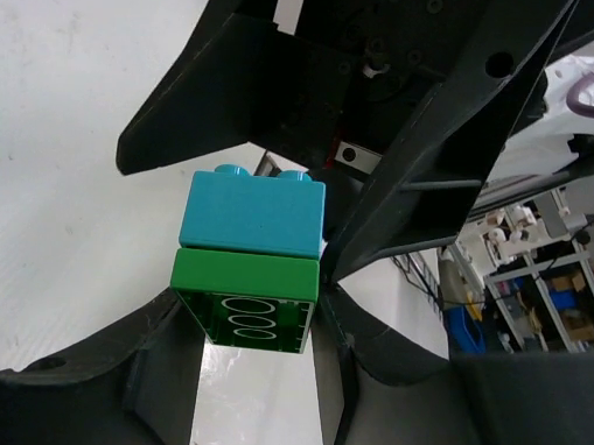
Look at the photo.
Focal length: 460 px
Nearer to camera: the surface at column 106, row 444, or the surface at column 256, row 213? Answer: The surface at column 106, row 444.
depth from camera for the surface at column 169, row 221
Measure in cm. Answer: 40.4 cm.
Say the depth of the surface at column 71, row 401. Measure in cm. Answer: 4.9 cm.
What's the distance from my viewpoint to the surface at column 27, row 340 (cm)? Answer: 26.2 cm.
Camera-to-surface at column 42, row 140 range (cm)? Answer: 32.1 cm.
